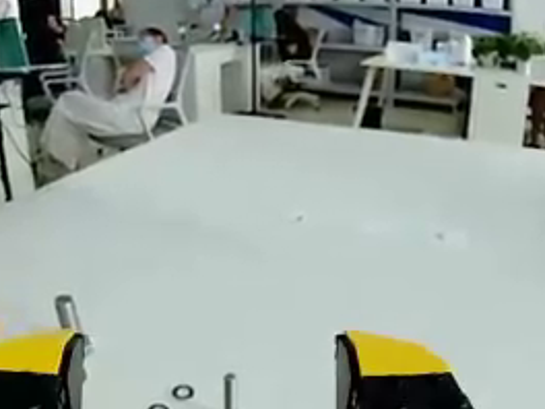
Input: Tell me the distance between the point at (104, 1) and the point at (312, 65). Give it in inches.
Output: I'd say 128.7 inches.
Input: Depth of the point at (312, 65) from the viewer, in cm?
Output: Roughly 488.6 centimetres from the viewpoint.
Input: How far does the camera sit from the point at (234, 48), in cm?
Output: Roughly 406.5 centimetres from the viewpoint.
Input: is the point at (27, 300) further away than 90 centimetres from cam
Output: no
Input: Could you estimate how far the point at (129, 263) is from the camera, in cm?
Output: About 53.0 centimetres.
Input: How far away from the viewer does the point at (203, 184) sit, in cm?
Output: It's roughly 78.5 centimetres from the lens.
